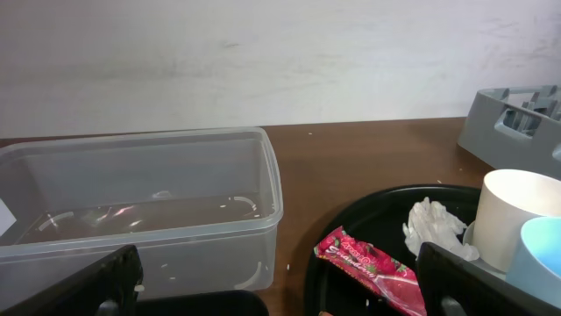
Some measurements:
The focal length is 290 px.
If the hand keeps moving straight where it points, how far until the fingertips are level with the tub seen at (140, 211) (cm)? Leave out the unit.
23.9

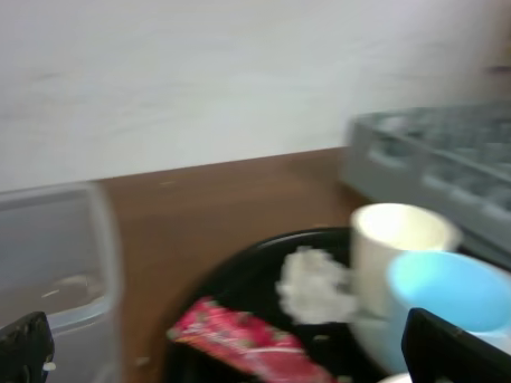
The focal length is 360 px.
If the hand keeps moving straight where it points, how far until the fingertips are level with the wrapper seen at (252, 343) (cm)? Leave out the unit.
14.1

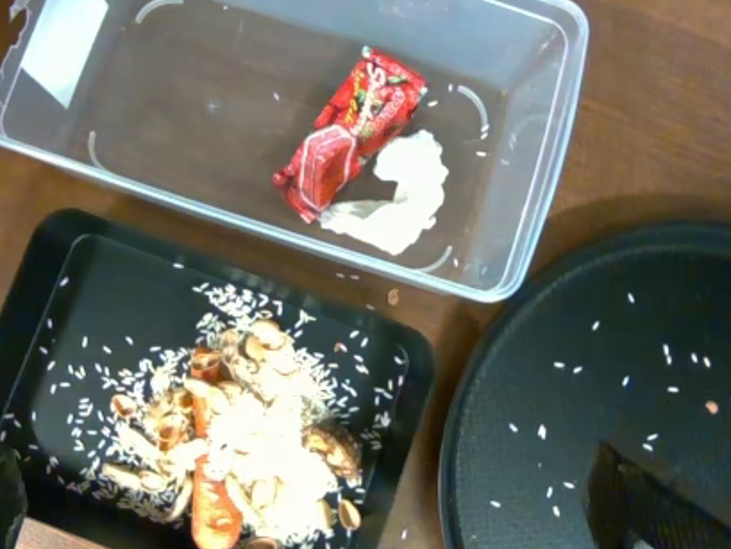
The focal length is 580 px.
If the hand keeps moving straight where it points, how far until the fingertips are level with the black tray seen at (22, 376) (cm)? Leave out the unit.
24.9

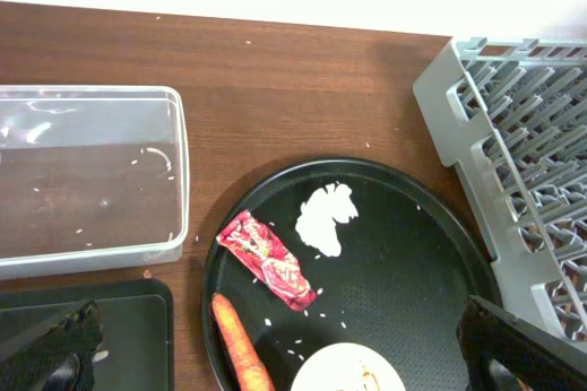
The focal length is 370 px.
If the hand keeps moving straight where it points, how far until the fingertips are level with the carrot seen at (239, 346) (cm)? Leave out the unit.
19.3

